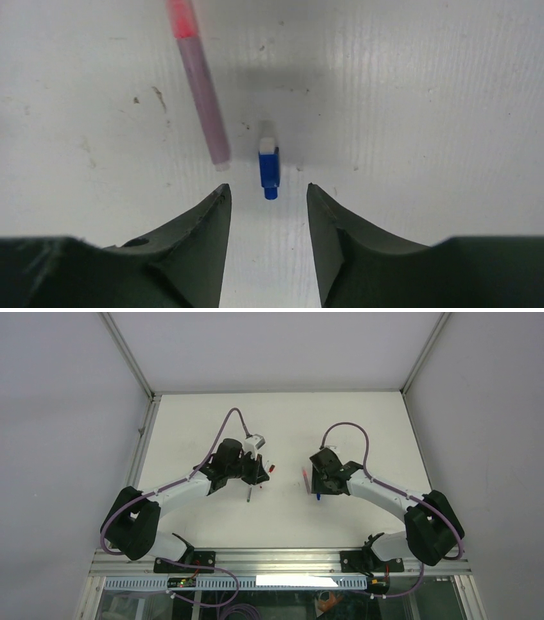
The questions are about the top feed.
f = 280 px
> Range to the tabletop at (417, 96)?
Estimated at 6.2 in.
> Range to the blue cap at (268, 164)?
Estimated at 6.6 in.
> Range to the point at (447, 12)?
Estimated at 5.6 in.
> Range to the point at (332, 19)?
Estimated at 5.8 in.
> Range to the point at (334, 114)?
Estimated at 6.6 in.
